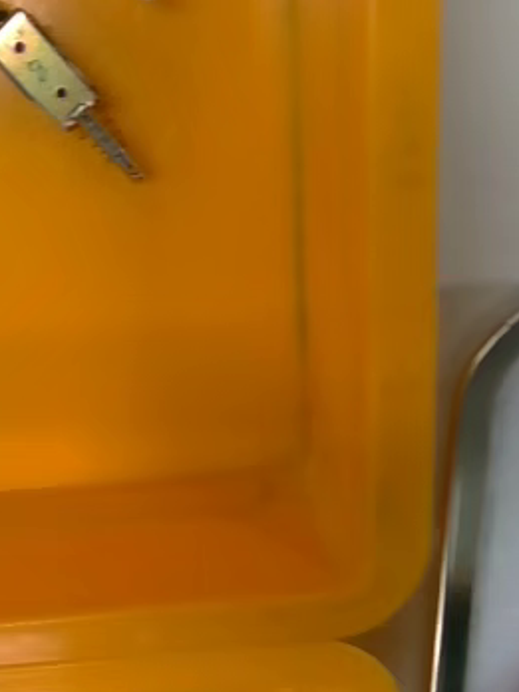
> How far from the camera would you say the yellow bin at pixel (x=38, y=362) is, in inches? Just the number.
9.6
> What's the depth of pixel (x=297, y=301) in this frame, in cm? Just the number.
24.9
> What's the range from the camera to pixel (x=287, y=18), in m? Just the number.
0.223
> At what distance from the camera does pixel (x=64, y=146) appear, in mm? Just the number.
226
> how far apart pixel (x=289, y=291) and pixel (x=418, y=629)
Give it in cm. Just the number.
13.8
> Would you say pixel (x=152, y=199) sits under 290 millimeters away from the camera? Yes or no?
yes
